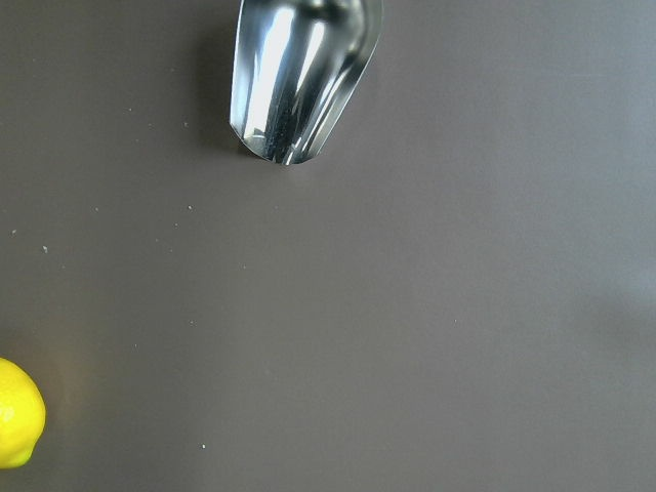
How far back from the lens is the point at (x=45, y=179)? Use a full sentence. The camera depth at the point at (x=45, y=179) is 359 millimeters.
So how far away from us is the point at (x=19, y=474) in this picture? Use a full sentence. Looking through the camera, the point at (x=19, y=474) is about 359 millimeters away.
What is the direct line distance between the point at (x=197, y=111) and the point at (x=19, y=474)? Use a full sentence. As the crow flies, the point at (x=197, y=111) to the point at (x=19, y=474) is 308 millimeters.
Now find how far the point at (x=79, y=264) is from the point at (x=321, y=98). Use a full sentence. Taking depth into account, the point at (x=321, y=98) and the point at (x=79, y=264) are 220 millimeters apart.
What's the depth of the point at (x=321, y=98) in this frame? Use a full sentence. In this image, the depth of the point at (x=321, y=98) is roughly 337 millimeters.
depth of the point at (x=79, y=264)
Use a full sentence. In camera coordinates, the point at (x=79, y=264) has a depth of 359 millimeters.
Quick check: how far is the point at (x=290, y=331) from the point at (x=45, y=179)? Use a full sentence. A straight line from the point at (x=290, y=331) to the point at (x=45, y=179) would be 219 millimeters long.
